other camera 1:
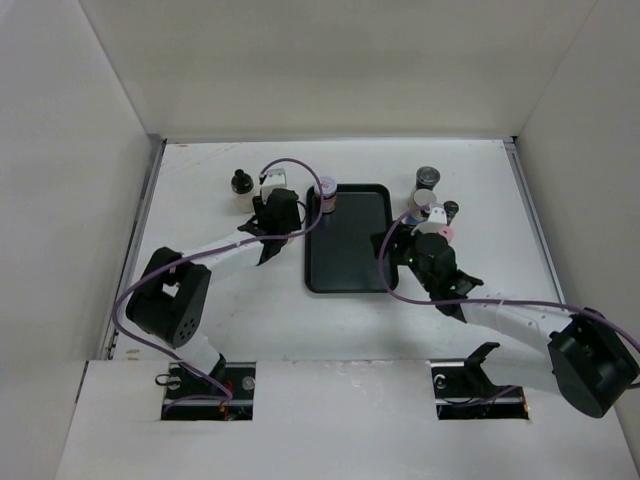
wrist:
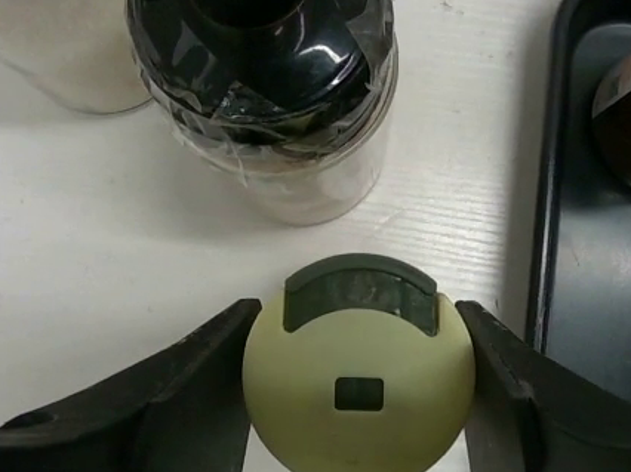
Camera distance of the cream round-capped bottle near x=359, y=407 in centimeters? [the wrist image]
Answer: 11 cm
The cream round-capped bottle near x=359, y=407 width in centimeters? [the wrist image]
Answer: 5 cm
